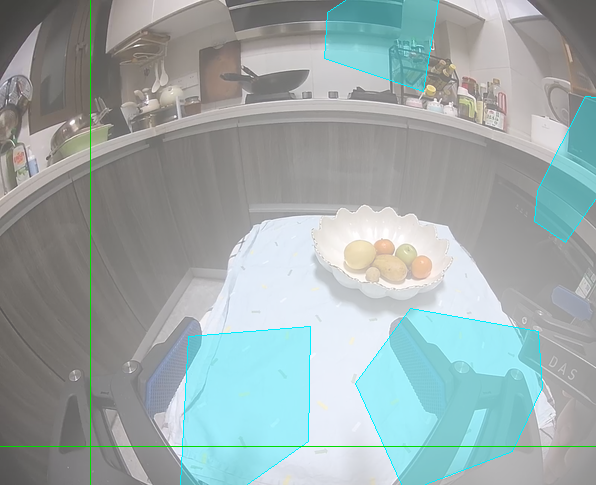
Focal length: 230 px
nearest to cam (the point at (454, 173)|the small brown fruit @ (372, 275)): the small brown fruit @ (372, 275)
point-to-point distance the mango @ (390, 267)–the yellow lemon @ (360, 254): 62 mm
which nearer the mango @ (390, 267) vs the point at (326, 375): the point at (326, 375)
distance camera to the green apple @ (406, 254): 411 mm
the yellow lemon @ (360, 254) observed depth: 413 mm
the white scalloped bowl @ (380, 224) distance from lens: 527 mm
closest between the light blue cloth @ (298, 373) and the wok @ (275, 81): the light blue cloth
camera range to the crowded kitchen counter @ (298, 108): 624 mm
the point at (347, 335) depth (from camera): 325 mm
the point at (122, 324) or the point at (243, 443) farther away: the point at (122, 324)
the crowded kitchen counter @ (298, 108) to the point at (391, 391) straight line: 757 mm
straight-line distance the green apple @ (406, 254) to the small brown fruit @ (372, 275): 84 mm
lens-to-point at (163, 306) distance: 891 mm
